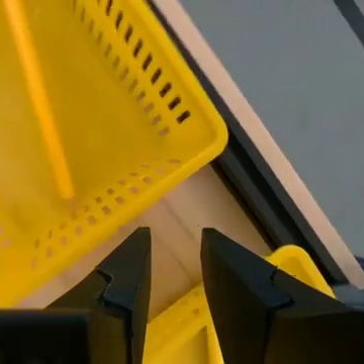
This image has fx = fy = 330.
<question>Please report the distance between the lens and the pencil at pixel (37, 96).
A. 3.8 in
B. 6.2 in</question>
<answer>B.</answer>
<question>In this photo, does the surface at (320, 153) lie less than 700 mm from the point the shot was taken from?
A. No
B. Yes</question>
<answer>A.</answer>
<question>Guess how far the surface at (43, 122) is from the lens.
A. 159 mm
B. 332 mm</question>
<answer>A.</answer>
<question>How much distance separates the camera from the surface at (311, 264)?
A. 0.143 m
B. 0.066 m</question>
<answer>A.</answer>
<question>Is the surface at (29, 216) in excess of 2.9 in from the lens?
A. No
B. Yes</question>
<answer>B.</answer>
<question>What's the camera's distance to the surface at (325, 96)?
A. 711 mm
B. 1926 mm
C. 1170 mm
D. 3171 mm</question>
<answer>C.</answer>
